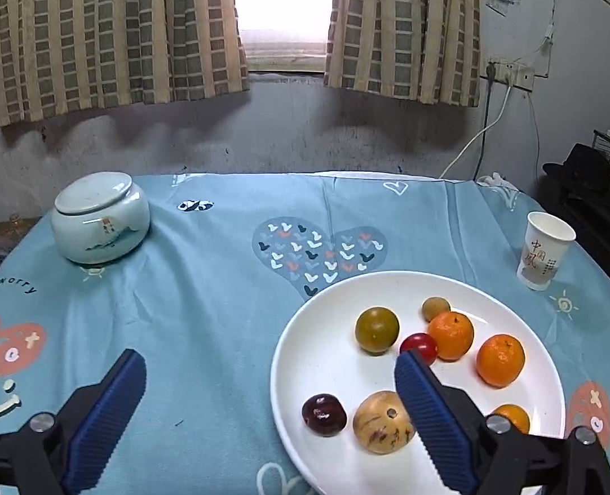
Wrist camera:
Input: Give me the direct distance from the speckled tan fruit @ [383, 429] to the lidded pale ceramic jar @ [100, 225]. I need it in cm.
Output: The real-world distance between the speckled tan fruit @ [383, 429] and the lidded pale ceramic jar @ [100, 225] is approximately 35.7 cm.
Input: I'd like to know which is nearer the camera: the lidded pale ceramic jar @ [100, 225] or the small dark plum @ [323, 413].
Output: Looking at the lidded pale ceramic jar @ [100, 225] and the small dark plum @ [323, 413], what sits nearer the lens is the small dark plum.
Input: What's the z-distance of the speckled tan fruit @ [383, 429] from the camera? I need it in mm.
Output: Relative to the camera, the speckled tan fruit @ [383, 429] sits at a depth of 201 mm.
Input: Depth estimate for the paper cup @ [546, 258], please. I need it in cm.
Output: In camera coordinates, the paper cup @ [546, 258] has a depth of 35.2 cm.
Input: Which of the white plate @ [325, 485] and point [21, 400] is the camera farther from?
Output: Between the white plate @ [325, 485] and point [21, 400], the one lying at greater depth is point [21, 400].
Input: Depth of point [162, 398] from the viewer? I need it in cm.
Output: From the lens, point [162, 398] is about 24.5 cm away.
